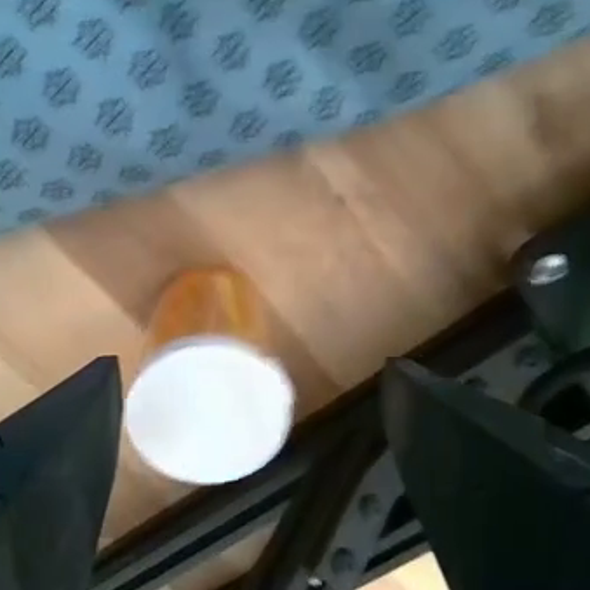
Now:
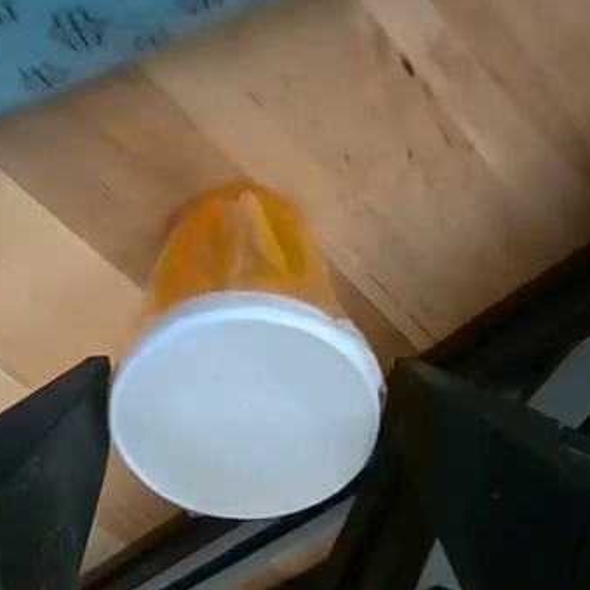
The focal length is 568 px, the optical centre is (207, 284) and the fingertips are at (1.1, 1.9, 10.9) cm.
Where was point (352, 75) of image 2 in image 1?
[303, 203]
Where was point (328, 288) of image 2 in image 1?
[266, 336]
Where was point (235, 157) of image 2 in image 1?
[218, 248]
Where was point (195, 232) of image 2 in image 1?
[184, 295]
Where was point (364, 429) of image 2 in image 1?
[279, 428]
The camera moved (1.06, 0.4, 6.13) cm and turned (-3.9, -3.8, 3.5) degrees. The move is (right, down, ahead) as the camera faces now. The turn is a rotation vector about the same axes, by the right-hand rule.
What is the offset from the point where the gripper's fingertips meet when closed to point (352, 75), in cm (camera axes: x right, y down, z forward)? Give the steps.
Match in image 1: (303, 203)
Lens distortion: small
Without the rotation = (303, 203) rotated by (3.9, 3.8, -3.5) degrees = (337, 155)
Disparity in y = 155 - 75 = 80 px
Pixels from centre = 155 - 284 = -129 px
Depth = (focal length * move down - pixels from centre * move ahead) / disparity = (568 * 0.4 - (-129) * 6.13) / 80 = (227.2 - (-790.77)) / 80 = 1017.97 / 80 = 12.7 cm
Right of the camera = (x - centre x) * depth / focal length = (352 - 207) * 12.7 / 568 = 3.2 cm
Down from the camera = (y - centre y) * depth / focal length = (75 - 284) * 12.7 / 568 = -4.7 cm
From the fingertips = (right, down, depth) - fingertips = (3.2, -4.7, 12.7) - (1.1, 1.9, 10.9) = (2.1, -6.6, 1.8) cm
Between the fingers? no
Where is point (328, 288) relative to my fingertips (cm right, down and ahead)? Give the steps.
Match in image 1: (266, 336)
Lens distortion: too large to triangulate
Estimated depth ~ 10.9 cm
Right of the camera = (x - centre x) * depth / focal length = (328 - 207) * 10.9 / 568 = 2.3 cm
Down from the camera = (y - centre y) * depth / focal length = (288 - 284) * 10.9 / 568 = 0.1 cm
From the fingertips = (right, down, depth) - fingertips = (2.3, 0.1, 10.9) - (1.1, 1.9, 10.9) = (1.2, -1.8, 0.0) cm
Between the fingers? maybe
